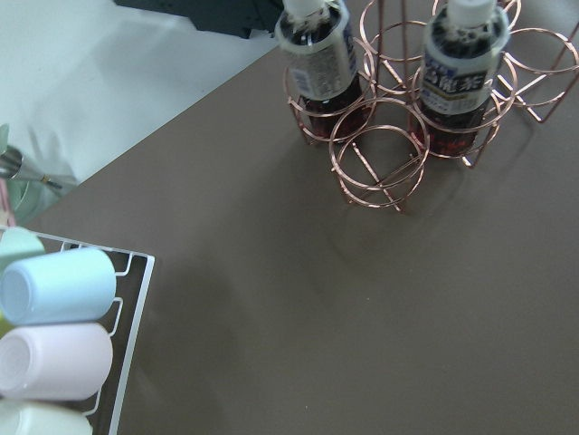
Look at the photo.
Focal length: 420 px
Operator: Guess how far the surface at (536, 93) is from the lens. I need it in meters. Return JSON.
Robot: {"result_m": 0.463}
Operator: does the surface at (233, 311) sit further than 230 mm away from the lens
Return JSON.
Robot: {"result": true}
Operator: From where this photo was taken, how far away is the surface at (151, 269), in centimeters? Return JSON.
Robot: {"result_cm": 51.7}
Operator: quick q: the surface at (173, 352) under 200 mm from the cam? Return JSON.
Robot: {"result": false}
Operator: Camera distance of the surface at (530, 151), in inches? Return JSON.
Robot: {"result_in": 17.8}
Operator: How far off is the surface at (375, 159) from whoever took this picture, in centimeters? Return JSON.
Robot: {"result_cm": 48.4}
